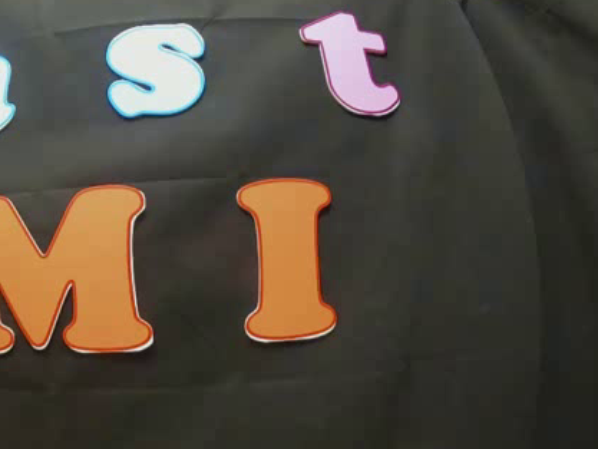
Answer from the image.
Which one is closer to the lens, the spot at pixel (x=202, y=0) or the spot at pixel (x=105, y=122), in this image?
The spot at pixel (x=105, y=122).
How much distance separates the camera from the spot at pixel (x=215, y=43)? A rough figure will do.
Around 835 mm.
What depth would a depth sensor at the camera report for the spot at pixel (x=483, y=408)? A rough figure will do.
Around 800 mm.
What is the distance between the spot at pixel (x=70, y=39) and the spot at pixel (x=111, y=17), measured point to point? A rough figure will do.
Around 99 mm.
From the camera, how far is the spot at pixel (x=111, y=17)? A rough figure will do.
Around 792 mm.
